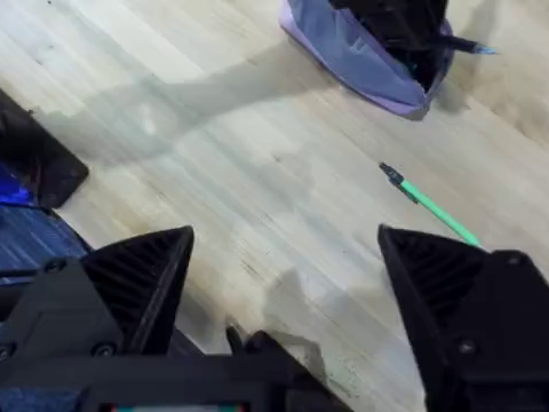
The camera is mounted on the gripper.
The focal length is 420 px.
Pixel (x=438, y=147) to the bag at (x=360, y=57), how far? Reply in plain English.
Between pixel (x=438, y=147) and the bag at (x=360, y=57), the distance is 151 millimeters.
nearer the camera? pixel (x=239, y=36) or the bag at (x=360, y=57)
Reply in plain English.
Between pixel (x=239, y=36) and the bag at (x=360, y=57), the lens is nearest to the bag at (x=360, y=57).
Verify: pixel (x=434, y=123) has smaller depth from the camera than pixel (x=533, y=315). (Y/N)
N
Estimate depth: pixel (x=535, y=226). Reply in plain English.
The photo places pixel (x=535, y=226) at a depth of 485 millimeters.
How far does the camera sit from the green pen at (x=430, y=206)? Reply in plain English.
The green pen at (x=430, y=206) has a depth from the camera of 494 millimeters.
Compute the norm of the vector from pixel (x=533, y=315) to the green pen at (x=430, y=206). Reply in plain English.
The distance separating pixel (x=533, y=315) and the green pen at (x=430, y=206) is roughly 422 millimeters.
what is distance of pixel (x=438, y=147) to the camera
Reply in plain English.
Measured from the camera, pixel (x=438, y=147) is 507 millimeters away.
